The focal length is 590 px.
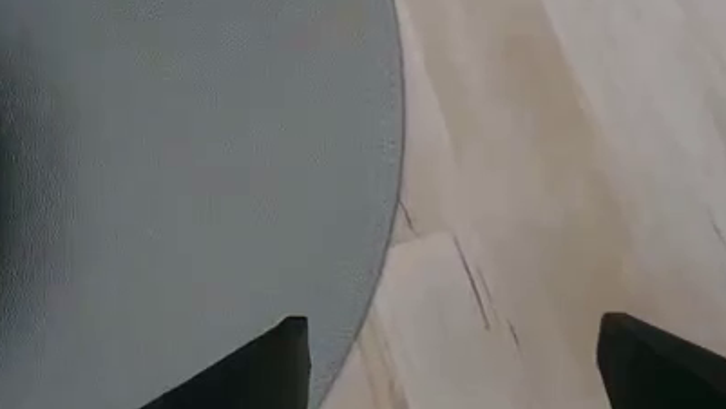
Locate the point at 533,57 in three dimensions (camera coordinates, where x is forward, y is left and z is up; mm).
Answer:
(198, -58, 50)

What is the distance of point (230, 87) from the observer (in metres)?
0.229

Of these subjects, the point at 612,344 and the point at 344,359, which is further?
the point at 344,359

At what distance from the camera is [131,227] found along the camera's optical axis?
0.775 ft

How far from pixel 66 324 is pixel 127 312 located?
0.029m

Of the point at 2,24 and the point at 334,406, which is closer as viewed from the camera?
the point at 334,406

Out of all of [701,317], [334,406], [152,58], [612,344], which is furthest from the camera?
[152,58]

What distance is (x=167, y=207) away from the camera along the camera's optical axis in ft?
0.762

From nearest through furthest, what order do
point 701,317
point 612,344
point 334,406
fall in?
point 612,344 < point 701,317 < point 334,406

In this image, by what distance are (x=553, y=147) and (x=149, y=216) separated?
0.504 feet

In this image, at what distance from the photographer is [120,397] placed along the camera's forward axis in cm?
23.1

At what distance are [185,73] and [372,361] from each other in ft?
0.430

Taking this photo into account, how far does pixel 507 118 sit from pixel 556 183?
0.028 metres

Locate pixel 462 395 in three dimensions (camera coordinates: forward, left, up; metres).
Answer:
(0.195, -0.034, -0.065)

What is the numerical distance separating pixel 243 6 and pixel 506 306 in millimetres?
148

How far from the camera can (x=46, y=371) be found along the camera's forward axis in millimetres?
242

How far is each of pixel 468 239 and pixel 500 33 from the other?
0.235ft

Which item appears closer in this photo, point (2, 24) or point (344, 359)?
point (344, 359)

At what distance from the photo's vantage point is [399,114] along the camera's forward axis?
8.24 inches

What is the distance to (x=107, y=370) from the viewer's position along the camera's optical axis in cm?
23.4

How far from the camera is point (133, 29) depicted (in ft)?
0.797

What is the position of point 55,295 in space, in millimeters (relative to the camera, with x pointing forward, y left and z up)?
(244, 125, -37)

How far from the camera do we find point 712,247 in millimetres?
177
